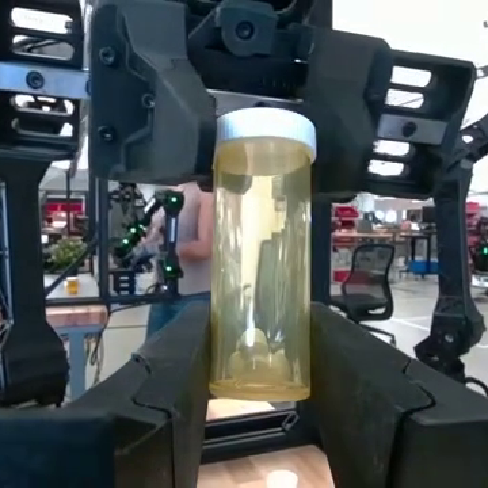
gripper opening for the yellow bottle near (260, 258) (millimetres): 23
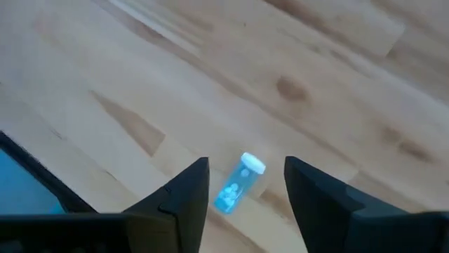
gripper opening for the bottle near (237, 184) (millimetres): 25
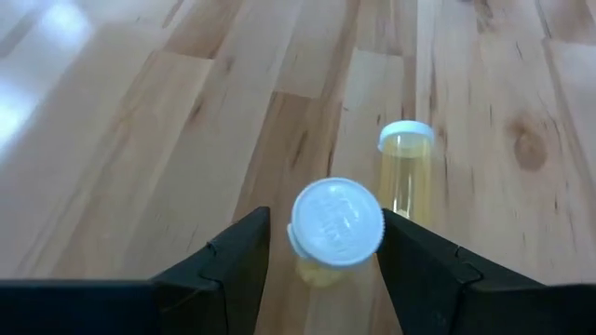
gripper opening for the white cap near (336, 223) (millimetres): 26
